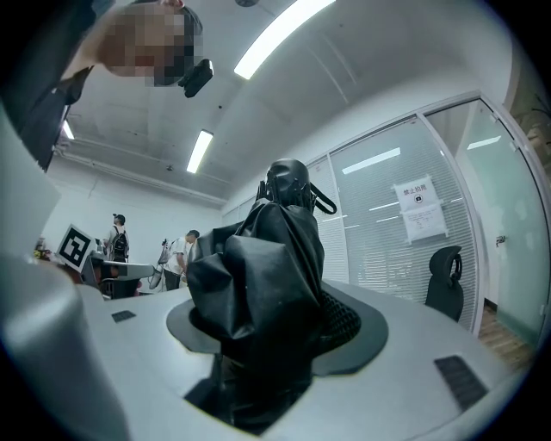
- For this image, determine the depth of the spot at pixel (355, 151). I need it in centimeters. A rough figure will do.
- 118 cm
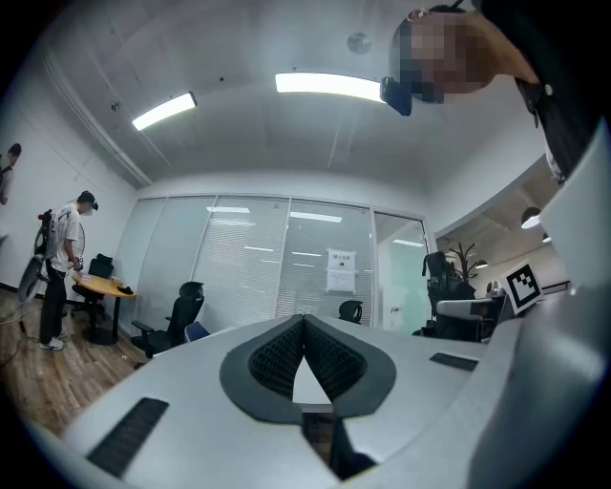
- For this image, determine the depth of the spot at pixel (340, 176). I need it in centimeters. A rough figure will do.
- 202 cm
